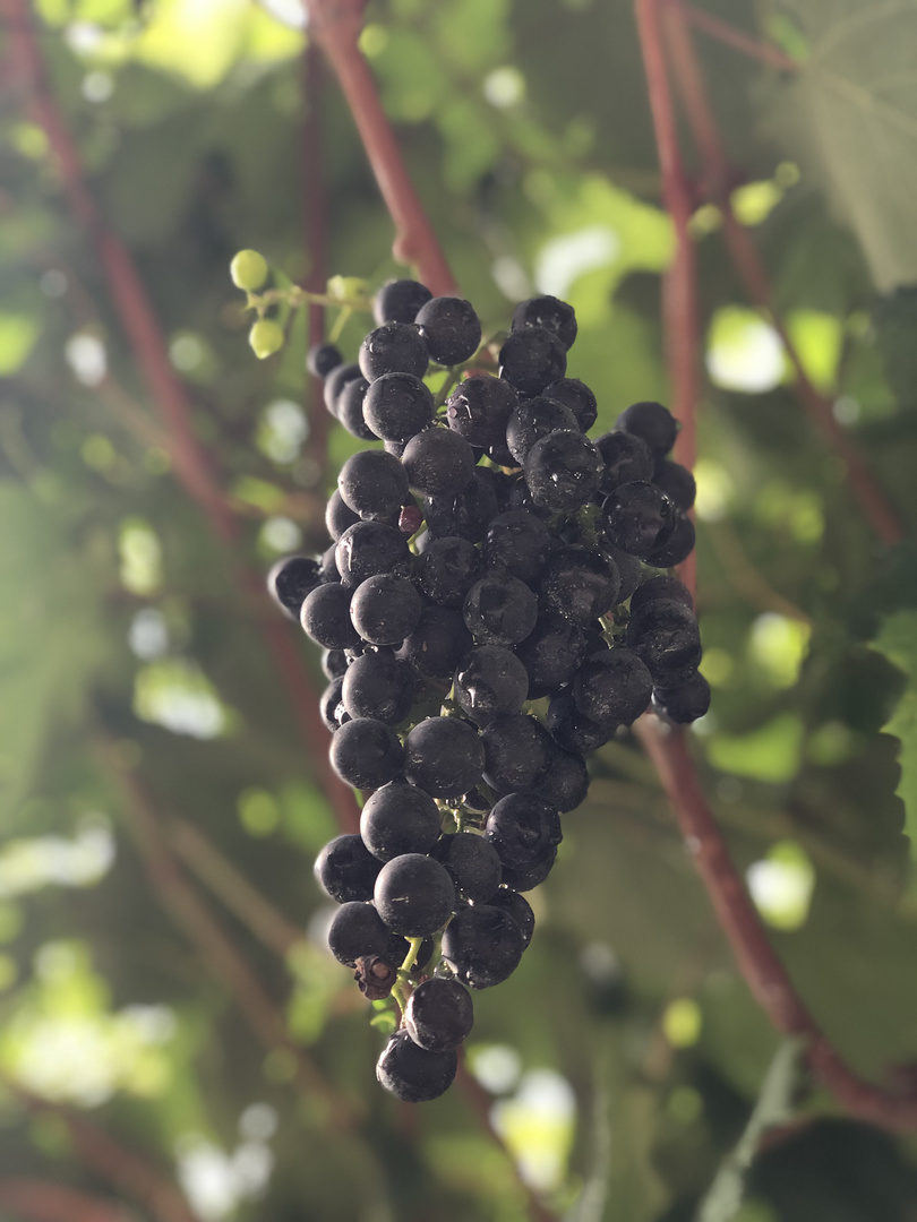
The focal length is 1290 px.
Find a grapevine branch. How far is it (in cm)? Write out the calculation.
Position in the image: (212, 937)
Edges: (97, 743), (340, 1128)
Span in the image = √((340 - 97)² + (1128 - 743)²) = 455 px
True span ≈ 14.4 cm
Distance = focal length · true span / span in the image = 1290 · 14.4 / 455 = 40.8 cm
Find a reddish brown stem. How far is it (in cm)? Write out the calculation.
Position in the image: (314, 234)
Edges: (309, 41), (320, 470)
Span in the image = √((320 - 309)² + (470 - 41)²) = 429 px
True span ≈ 11.7 cm
Distance = focal length · true span / span in the image = 1290 · 11.7 / 429 = 35.2 cm
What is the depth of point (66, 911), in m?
0.443
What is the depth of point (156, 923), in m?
0.437
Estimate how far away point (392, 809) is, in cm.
17.6
